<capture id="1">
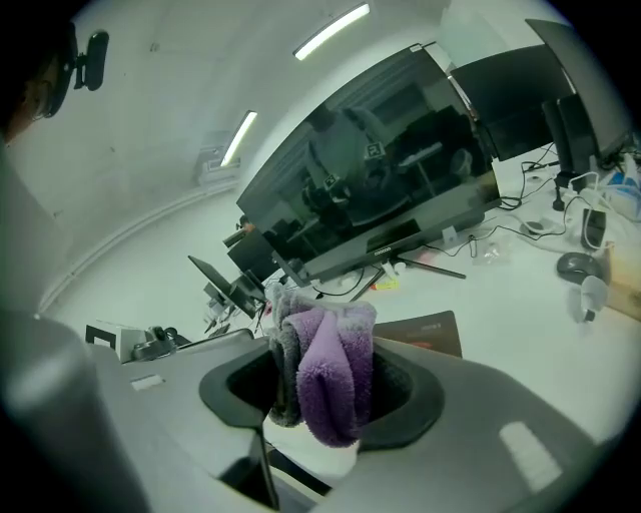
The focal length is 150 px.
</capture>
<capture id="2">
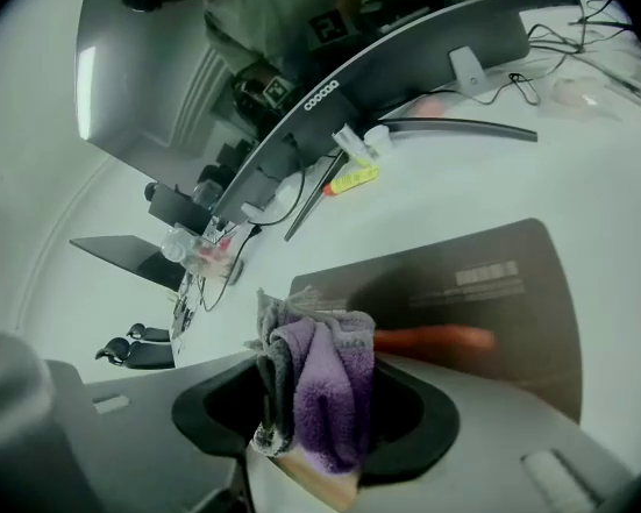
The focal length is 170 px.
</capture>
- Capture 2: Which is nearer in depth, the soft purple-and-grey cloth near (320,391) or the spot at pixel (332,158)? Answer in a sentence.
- The soft purple-and-grey cloth near (320,391) is closer to the camera.
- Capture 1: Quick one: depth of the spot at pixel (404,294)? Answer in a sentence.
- The spot at pixel (404,294) sits about 34.9cm away.
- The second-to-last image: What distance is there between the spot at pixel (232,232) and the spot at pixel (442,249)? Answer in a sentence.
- That's roughly 378.8cm.
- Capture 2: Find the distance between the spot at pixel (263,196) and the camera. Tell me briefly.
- 44.8cm.
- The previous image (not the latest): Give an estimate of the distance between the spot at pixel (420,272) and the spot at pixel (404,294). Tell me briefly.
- Approximately 8.5cm.
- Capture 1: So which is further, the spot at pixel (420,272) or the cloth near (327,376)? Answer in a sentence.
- The spot at pixel (420,272) is further.
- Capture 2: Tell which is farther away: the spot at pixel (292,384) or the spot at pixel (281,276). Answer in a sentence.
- It's the spot at pixel (281,276).
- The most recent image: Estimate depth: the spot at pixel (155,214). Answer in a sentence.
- That's 78.1cm.
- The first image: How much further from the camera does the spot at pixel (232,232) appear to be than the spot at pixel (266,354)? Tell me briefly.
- By about 314.5cm.
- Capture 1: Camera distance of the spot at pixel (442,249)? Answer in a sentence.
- The depth is 36.5cm.
